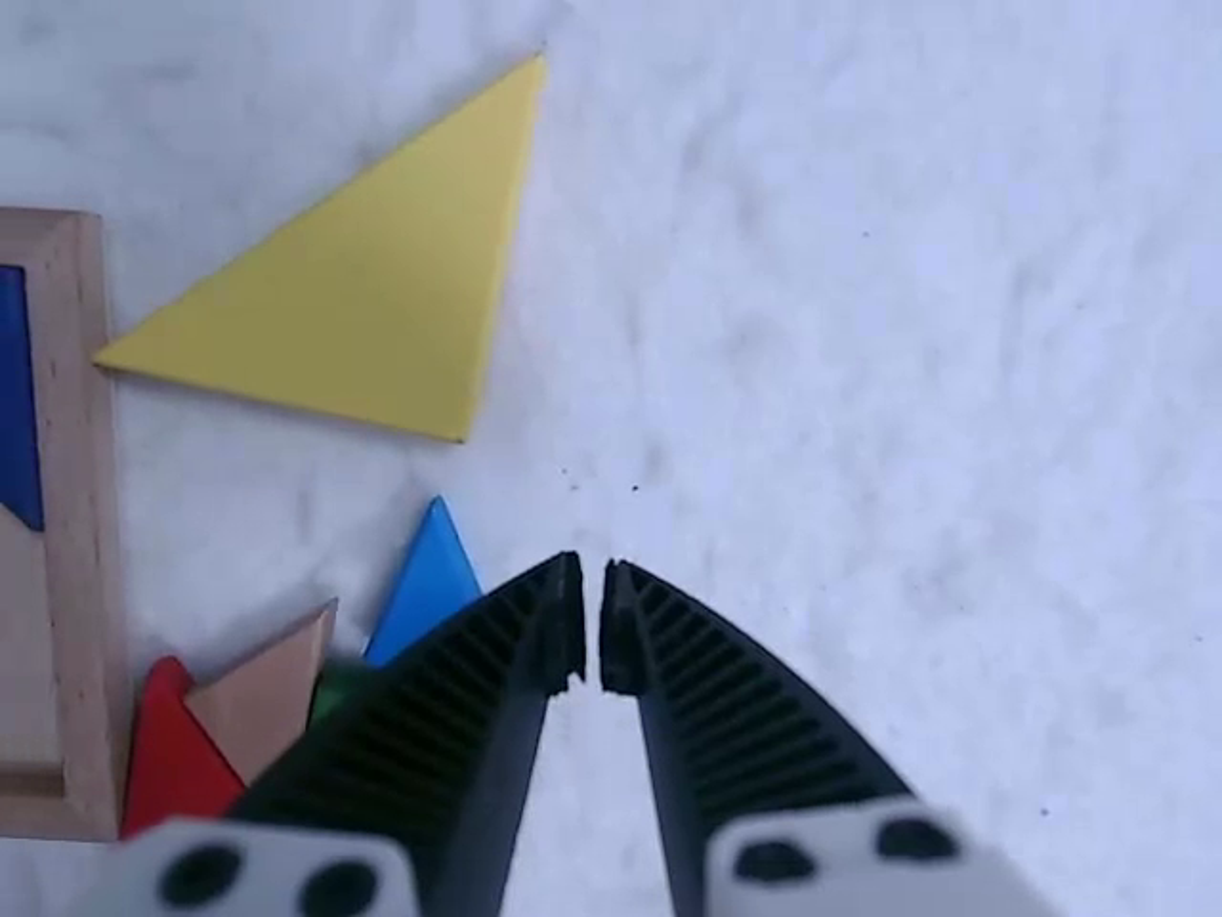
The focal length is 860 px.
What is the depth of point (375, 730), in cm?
9.3
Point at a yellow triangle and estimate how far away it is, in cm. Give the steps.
Pixel: (361, 306)
Edge pixels: (317, 205), (469, 429)
Span in the image = √((469 - 317)² + (429 - 205)²) = 271 px
Actual span ≈ 4.7 cm
Distance from the camera = focal length · actual span / span in the image = 860 · 4.7 / 271 = 14.9 cm
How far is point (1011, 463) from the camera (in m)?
0.17
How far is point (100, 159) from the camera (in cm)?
15.8
